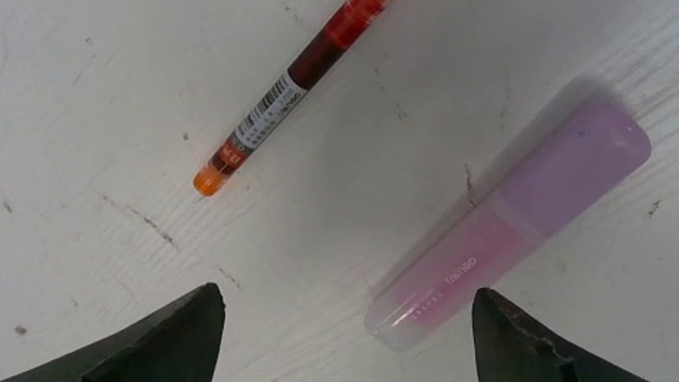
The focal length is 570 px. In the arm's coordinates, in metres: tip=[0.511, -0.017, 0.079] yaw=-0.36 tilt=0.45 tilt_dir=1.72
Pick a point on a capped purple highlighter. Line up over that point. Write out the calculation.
Capped purple highlighter: pixel (509, 239)
Going straight down, the gripper lands at: (393, 204)
Error right in the image ~ 0.042 m
Error up in the image ~ -0.003 m
Image right, in the arm's axes = (cos(yaw), sin(yaw)) = (cos(-0.36), sin(-0.36)) = (0.936, -0.352)
Image up, in the arm's axes = (-sin(yaw), cos(yaw)) = (0.352, 0.936)
Move = error right * image right + error up * image up = 0.042 * (0.936, -0.352) + (-0.003) * (0.352, 0.936) = (0.038, -0.018) m
Goal = tip + move = (0.511, -0.017) + (0.038, -0.018) = (0.549, -0.035) m
Distance to move = sqrt(0.038**2 + (-0.018)**2) = 0.042 m
Lined up before moving (within 0.02 m)? 0.042 >= 0.02, so no
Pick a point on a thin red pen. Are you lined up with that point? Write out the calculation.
Thin red pen: pixel (299, 75)
Going straight down, the gripper lands at: (393, 204)
Error right in the image ~ -0.029 m
Error up in the image ~ 0.047 m
Image right, in the arm's axes = (cos(yaw), sin(yaw)) = (cos(-0.36), sin(-0.36)) = (0.936, -0.352)
Image up, in the arm's axes = (-sin(yaw), cos(yaw)) = (0.352, 0.936)
Move = error right * image right + error up * image up = -0.029 * (0.936, -0.352) + 0.047 * (0.352, 0.936) = (-0.011, 0.054) m
Goal = tip + move = (0.511, -0.017) + (-0.011, 0.054) = (0.500, 0.037) m
Distance to move = sqrt((-0.011)**2 + 0.054**2) = 0.055 m
Lined up (within 0.02 m)? 0.055 >= 0.02, so no
